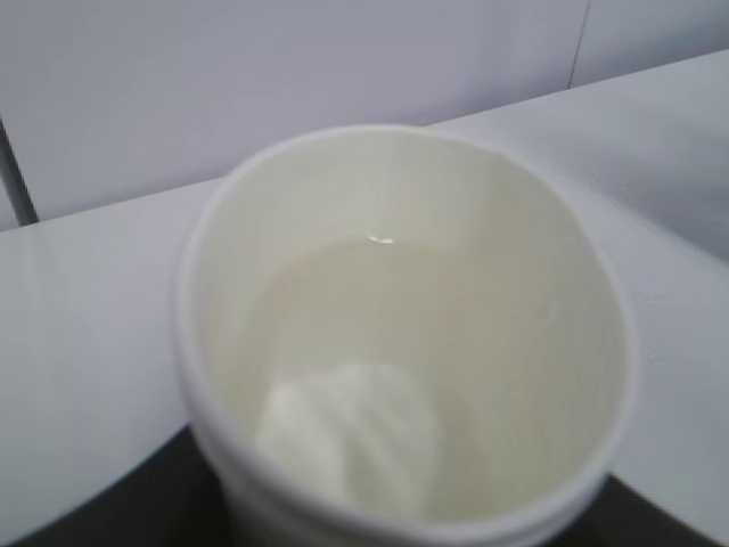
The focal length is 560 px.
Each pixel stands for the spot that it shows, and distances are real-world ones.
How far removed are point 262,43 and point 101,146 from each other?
0.319ft

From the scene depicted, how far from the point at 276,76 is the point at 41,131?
120 millimetres

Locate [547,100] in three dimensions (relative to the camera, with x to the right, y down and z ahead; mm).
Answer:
(137, -115, 422)

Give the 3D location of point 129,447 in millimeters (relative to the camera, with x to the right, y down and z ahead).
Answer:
(-73, 60, 175)

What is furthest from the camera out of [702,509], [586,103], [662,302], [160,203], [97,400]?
[586,103]

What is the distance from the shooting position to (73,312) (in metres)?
0.224

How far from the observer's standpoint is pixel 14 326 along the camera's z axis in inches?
8.52

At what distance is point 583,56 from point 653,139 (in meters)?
0.110

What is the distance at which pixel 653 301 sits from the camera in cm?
24.0

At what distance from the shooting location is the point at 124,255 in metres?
0.255

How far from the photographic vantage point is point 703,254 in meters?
0.269

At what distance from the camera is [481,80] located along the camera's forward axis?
40.0 cm

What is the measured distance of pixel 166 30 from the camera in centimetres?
26.8

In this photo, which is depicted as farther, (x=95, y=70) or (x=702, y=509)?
(x=95, y=70)

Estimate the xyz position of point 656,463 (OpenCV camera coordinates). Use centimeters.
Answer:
(9.1, 6.5, 17.6)

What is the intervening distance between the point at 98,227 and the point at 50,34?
87 mm

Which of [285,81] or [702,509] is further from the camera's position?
[285,81]

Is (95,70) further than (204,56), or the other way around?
(204,56)

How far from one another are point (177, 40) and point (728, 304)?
27.6 centimetres

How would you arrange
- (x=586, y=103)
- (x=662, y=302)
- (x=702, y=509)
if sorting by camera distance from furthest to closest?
(x=586, y=103), (x=662, y=302), (x=702, y=509)

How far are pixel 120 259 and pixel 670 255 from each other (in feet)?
0.835

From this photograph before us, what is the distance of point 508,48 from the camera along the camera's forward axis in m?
0.397

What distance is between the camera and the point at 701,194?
315 millimetres
